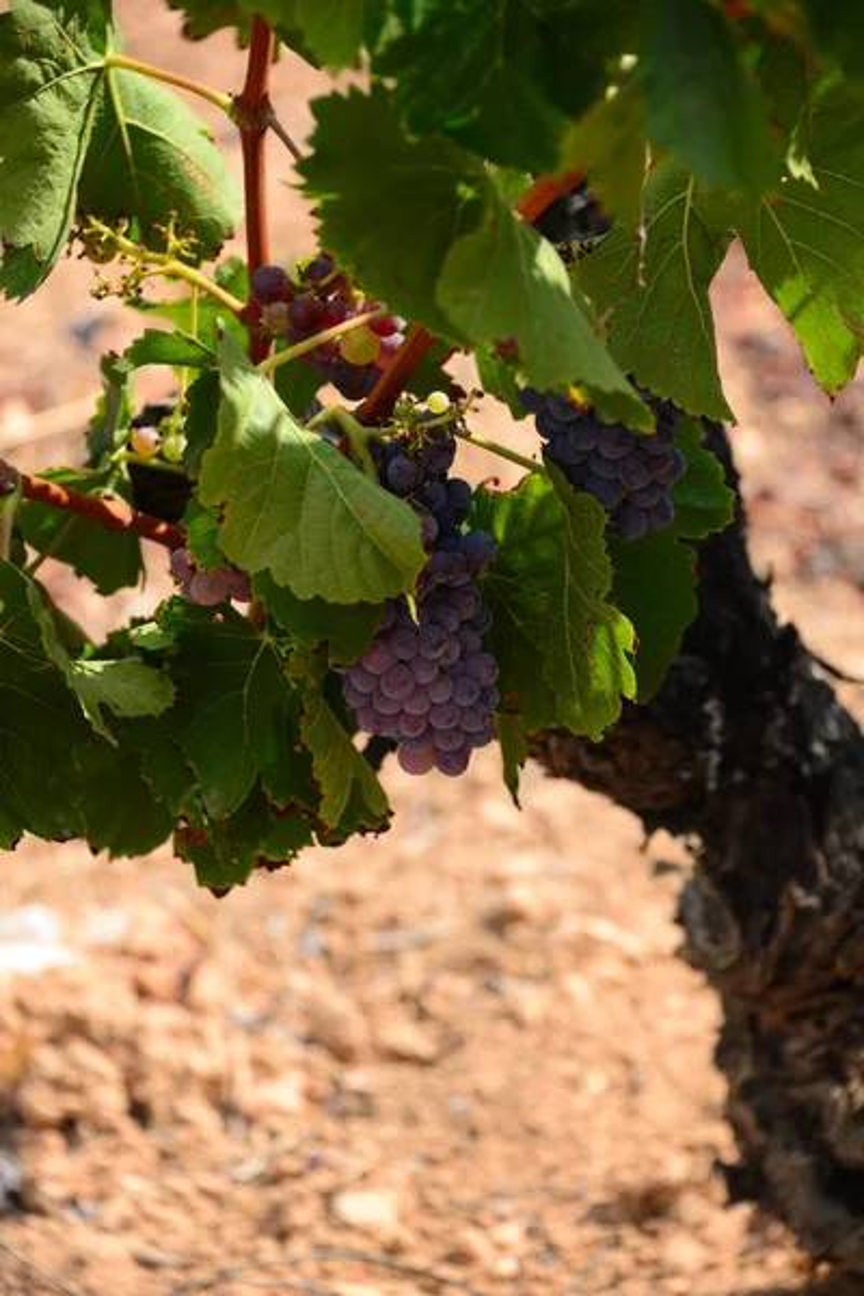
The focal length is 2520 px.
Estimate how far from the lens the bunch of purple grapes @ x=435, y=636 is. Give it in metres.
1.14
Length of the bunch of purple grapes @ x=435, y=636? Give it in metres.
0.16
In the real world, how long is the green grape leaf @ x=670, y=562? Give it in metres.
0.14
